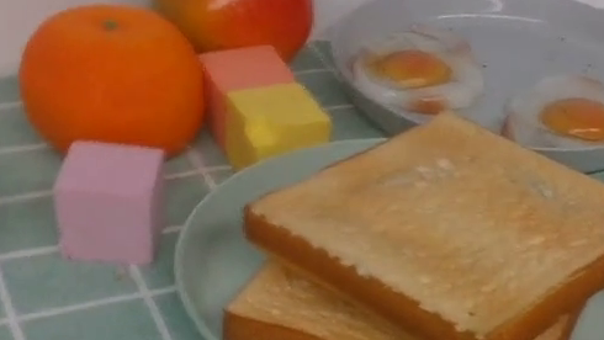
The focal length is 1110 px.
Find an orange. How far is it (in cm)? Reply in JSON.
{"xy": [109, 65], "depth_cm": 47.4}
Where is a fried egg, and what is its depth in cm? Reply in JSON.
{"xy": [416, 65], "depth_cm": 58.7}
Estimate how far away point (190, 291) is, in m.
0.417
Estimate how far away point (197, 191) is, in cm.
49.2
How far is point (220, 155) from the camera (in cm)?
51.6
